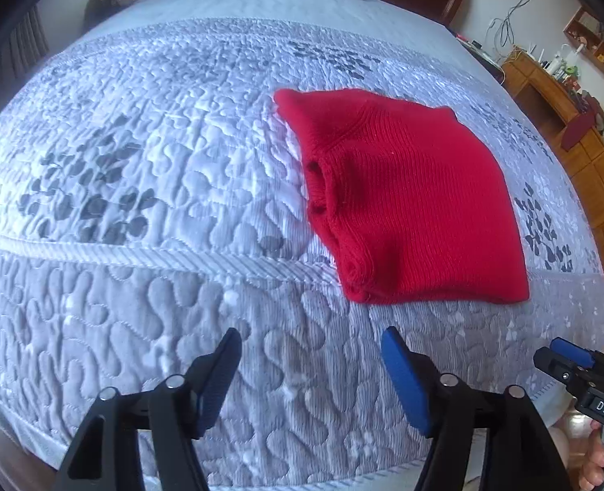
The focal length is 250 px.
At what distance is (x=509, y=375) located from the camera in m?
0.159

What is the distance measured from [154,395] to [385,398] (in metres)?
0.144

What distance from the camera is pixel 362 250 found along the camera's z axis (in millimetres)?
153

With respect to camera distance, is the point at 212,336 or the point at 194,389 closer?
the point at 194,389

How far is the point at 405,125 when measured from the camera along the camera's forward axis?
20.2 cm

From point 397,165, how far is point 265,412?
197 mm

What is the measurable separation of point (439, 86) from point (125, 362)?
0.637 metres

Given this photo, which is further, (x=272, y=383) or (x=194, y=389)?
(x=272, y=383)

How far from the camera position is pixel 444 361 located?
0.157m

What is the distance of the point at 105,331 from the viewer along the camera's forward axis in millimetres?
120

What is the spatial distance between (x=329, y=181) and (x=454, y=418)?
153 millimetres

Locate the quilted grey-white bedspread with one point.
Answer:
(155, 198)

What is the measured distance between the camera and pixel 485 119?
369 mm

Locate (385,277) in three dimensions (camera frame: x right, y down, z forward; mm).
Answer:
(53, 20, 153)

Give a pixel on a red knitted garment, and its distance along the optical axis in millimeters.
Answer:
[410,202], 174 millimeters

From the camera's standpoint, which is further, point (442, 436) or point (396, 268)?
point (396, 268)

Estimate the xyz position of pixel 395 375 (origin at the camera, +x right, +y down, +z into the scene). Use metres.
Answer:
(0.039, 0.054, 0.091)

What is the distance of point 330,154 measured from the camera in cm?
17.3

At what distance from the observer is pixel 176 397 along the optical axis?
0.197ft
